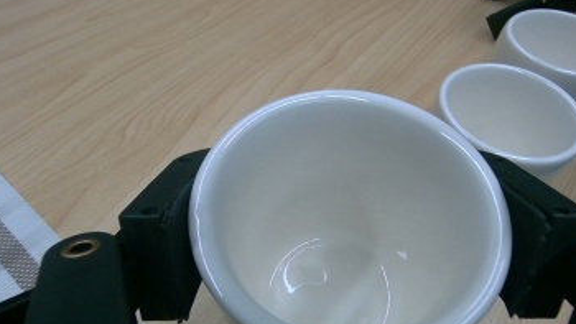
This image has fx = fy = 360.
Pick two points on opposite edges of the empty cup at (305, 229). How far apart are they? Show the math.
True span ~ 7.1 cm
Edges: (190, 229), (510, 229)
Span in the image = 510 - 190 = 320 px
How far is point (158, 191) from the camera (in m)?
0.08
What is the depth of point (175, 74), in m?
0.27
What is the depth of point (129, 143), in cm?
22.4
